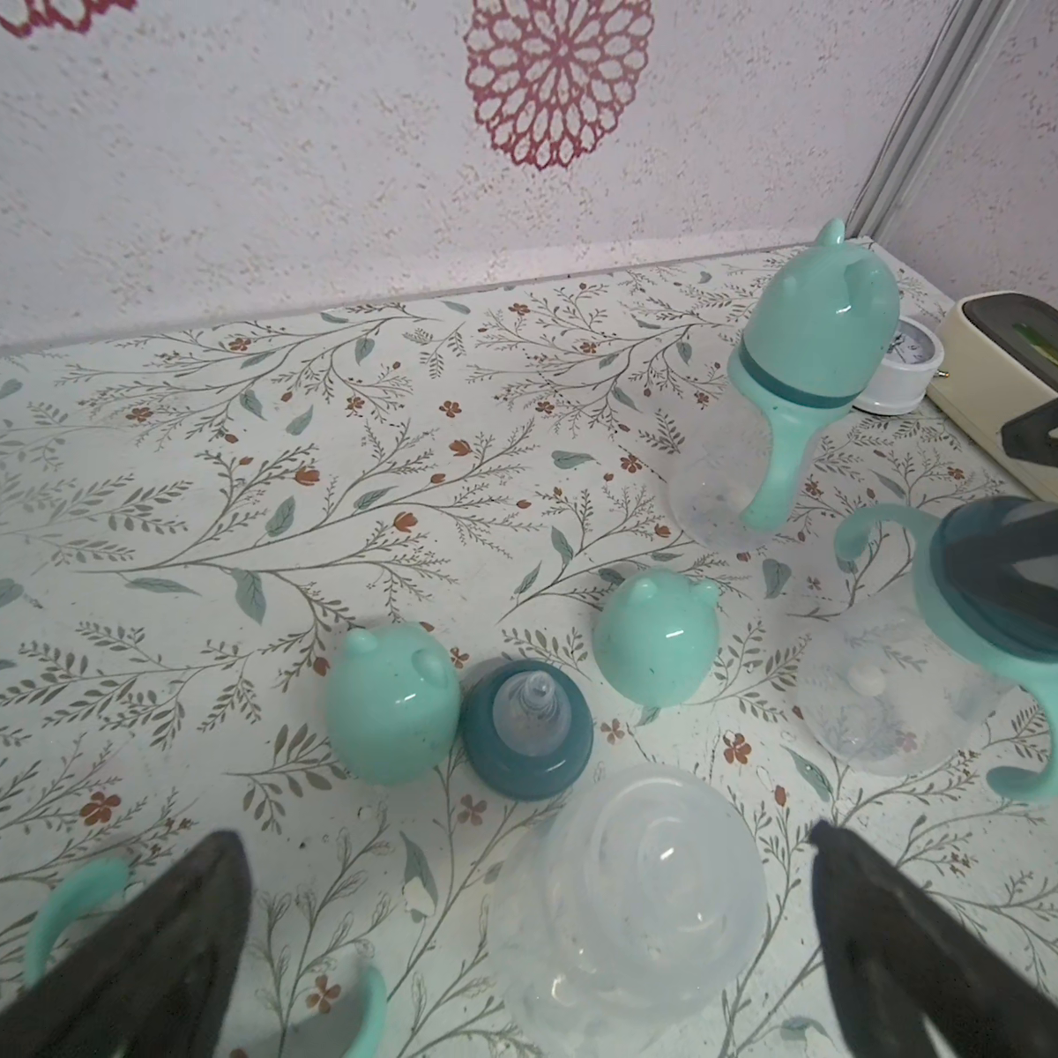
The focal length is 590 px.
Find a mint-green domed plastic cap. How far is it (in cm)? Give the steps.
Position in the image: (824, 321)
Edges: (773, 278), (873, 372)
Size in the image = √((873 - 773)² + (372 - 278)²) = 137 px
True size ≈ 6.5 cm
Distance = focal length × true size / size in the image = 590 × 6.5 / 137 = 28.0 cm
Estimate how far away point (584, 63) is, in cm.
47.1
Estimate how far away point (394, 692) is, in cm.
26.0
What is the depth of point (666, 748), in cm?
31.2
